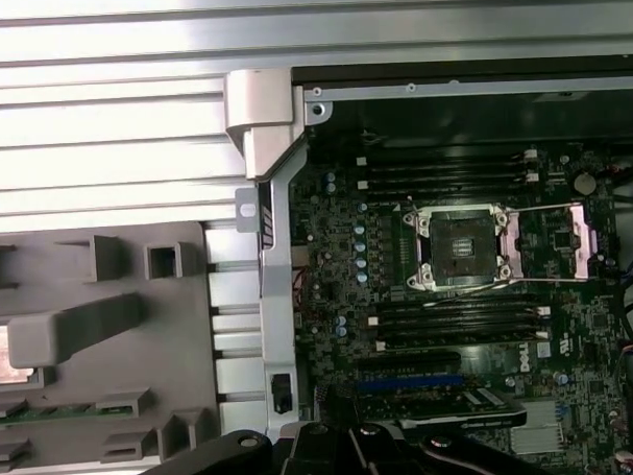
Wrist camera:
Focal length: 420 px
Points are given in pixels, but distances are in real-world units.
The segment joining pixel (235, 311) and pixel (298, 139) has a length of 20.9 centimetres.
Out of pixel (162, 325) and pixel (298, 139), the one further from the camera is pixel (162, 325).
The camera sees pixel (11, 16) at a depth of 38.0 centimetres.
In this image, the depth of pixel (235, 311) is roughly 37.9 centimetres.
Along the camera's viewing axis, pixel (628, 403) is 36.5 centimetres out.
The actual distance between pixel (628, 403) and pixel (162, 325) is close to 42.1 centimetres.
